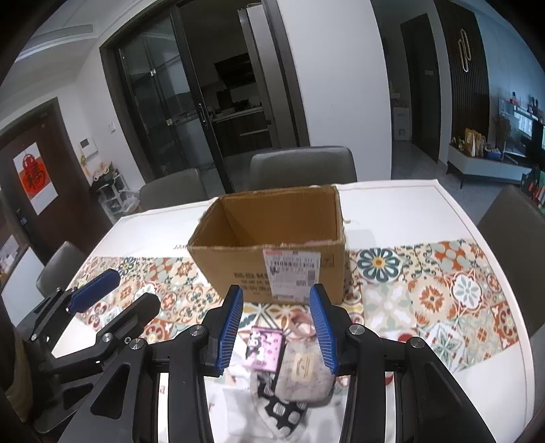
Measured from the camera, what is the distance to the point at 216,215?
0.392 meters

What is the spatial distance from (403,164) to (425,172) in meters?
0.324

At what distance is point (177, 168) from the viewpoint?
66.37 inches

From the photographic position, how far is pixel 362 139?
48.13 inches

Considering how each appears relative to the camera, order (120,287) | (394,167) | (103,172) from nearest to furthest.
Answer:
1. (120,287)
2. (103,172)
3. (394,167)

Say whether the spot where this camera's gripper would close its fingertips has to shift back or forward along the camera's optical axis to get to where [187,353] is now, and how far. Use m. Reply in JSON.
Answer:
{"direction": "back", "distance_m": 0.066}

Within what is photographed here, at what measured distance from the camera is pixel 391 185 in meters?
0.574

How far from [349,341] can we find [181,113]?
1.820 meters

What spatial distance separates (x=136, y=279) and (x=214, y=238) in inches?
12.98

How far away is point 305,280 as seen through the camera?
0.292 m

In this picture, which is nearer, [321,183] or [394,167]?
[321,183]

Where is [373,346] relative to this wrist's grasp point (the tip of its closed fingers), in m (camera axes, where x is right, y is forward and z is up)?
(0.036, -0.063, -0.006)

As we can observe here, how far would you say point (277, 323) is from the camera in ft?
1.090

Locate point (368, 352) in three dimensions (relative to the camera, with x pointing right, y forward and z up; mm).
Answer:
(34, 63, -43)

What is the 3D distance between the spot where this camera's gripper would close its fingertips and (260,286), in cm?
20.0

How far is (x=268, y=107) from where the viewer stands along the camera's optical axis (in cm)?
138.8

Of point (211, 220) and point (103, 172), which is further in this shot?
point (103, 172)

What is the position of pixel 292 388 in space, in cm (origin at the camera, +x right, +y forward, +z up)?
(2.2, 21.7, -19.7)

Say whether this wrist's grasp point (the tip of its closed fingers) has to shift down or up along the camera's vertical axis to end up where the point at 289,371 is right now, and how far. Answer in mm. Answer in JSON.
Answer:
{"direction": "down", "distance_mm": 148}

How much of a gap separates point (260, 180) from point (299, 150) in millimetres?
172

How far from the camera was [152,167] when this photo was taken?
67.03 inches

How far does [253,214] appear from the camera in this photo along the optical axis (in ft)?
1.346

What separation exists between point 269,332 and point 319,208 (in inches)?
8.94

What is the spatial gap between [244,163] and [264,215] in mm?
2865

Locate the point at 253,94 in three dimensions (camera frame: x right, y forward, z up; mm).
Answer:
(-372, 2951, 2346)

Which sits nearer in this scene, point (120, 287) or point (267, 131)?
point (120, 287)

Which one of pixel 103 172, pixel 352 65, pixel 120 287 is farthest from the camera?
pixel 103 172
